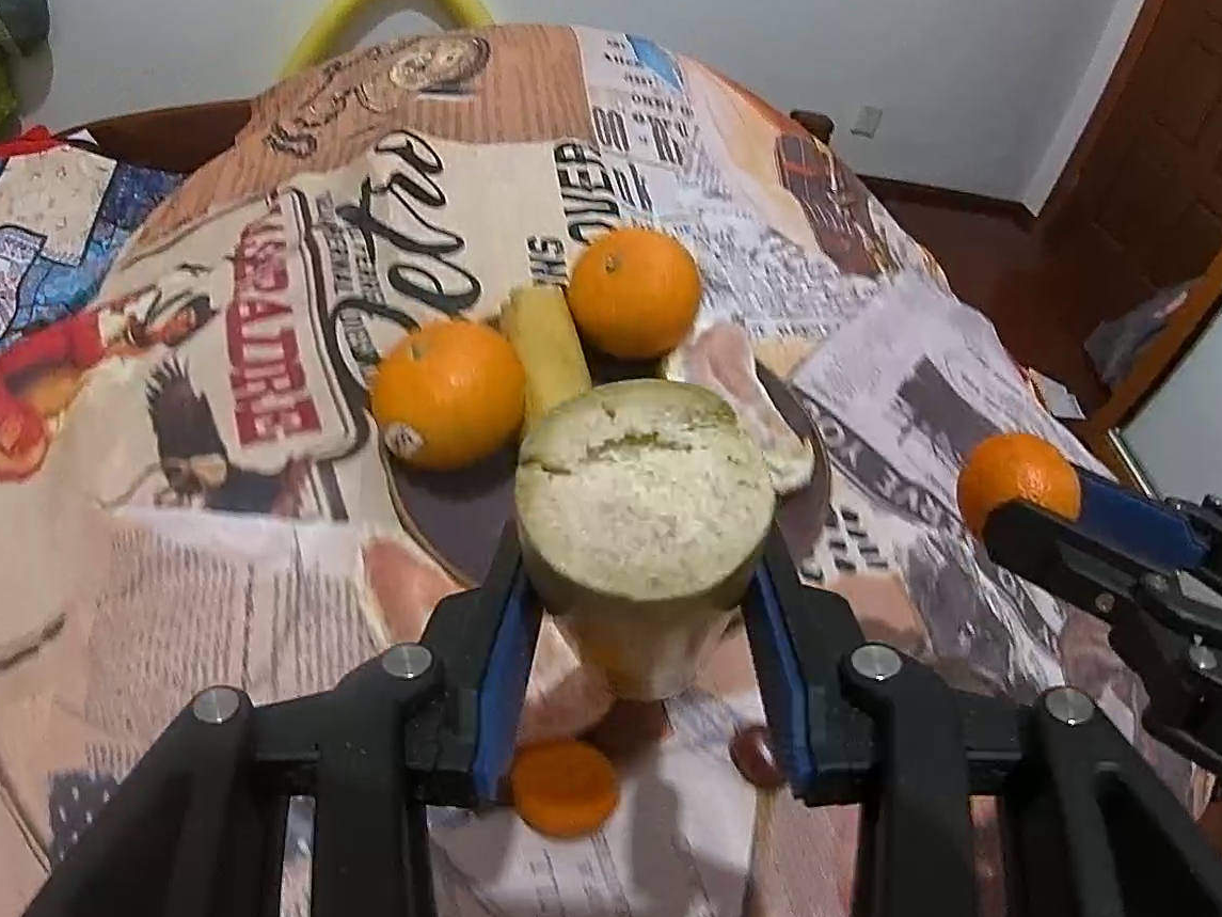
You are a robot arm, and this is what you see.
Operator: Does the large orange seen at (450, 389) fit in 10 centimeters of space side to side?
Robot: Yep.
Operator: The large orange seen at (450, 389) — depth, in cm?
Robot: 23.5 centimeters.
